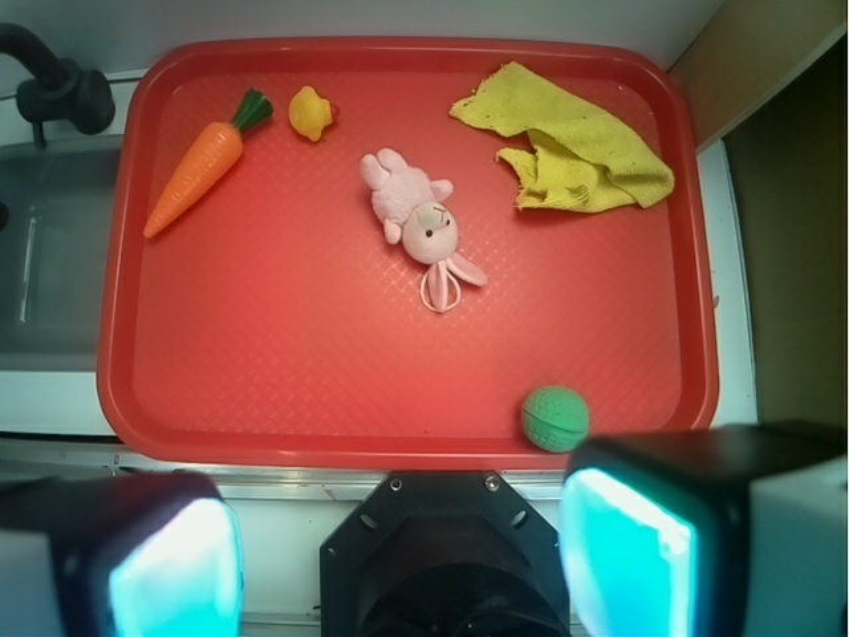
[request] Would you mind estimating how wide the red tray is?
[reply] 16.3 inches
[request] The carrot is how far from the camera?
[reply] 11.5 inches
